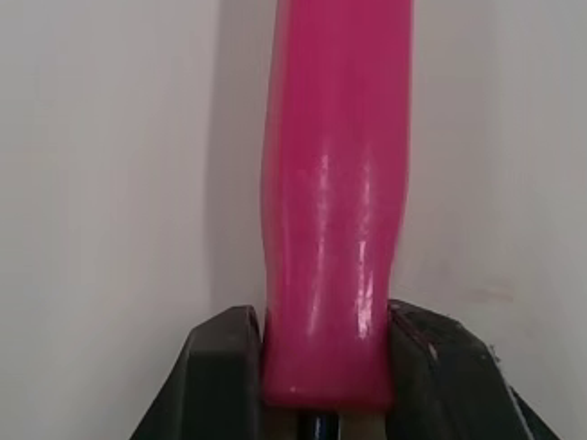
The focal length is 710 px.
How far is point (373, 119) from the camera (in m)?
0.094
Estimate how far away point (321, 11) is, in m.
0.097
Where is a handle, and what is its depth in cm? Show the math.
Pixel: (337, 132)
Edge pixels: (268, 128), (408, 133)
Span in the image = √((408 - 268)² + (133 - 128)²) = 140 px
Real span ≈ 1.9 cm
Distance from the camera = focal length × real span / span in the image = 710 × 1.9 / 140 = 9.6 cm
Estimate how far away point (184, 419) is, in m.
0.069
